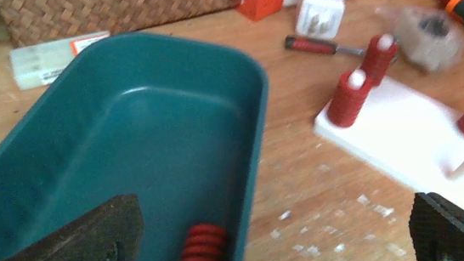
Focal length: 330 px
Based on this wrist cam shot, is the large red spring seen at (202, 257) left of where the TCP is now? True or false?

true

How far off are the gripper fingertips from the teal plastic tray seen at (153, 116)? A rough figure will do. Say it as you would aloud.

twenty-five centimetres

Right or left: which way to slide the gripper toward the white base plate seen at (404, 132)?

right

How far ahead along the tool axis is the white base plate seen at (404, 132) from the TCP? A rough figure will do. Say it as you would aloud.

twenty-two centimetres

